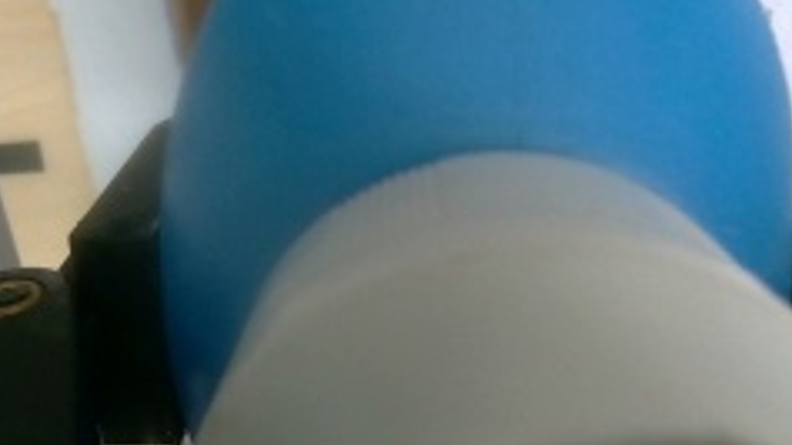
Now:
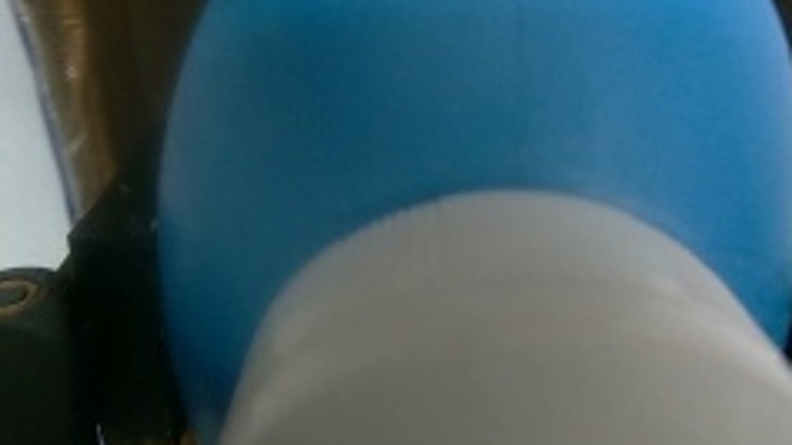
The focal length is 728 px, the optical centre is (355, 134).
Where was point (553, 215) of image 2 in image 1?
moved
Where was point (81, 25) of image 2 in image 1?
out of view
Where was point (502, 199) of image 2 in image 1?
moved
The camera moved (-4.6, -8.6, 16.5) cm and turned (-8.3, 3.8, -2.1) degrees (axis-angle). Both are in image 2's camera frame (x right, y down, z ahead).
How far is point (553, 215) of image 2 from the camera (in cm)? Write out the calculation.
Match in image 1: it moved, so can't triangulate
Depth: about 6.9 cm
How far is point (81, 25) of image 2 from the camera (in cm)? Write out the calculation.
Match in image 1: out of view, so can't triangulate
Depth: about 9.6 cm
